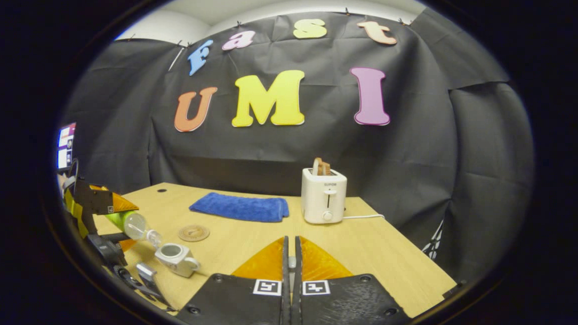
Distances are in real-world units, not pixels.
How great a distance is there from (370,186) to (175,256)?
70.3cm

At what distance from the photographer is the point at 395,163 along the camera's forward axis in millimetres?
573

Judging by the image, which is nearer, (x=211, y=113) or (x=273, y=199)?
(x=273, y=199)

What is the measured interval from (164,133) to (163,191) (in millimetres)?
433

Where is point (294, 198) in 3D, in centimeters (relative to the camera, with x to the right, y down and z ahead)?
(2.6, 17.6, 70.9)

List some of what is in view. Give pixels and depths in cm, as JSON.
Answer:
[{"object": "toaster", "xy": [324, 196], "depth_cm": 43.9}]

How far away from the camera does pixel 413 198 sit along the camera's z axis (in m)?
0.54

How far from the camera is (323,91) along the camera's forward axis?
62.7cm

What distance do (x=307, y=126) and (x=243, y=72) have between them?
484 mm

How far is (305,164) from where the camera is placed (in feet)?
2.25

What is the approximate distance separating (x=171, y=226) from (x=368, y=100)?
85.9 cm

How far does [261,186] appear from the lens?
0.76 metres

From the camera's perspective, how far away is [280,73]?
66.9 cm

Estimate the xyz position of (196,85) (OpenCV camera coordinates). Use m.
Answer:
(-0.554, -0.544, 0.784)

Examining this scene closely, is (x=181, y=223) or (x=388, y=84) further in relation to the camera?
(x=388, y=84)

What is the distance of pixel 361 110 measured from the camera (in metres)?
0.58

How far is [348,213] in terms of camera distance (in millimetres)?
525
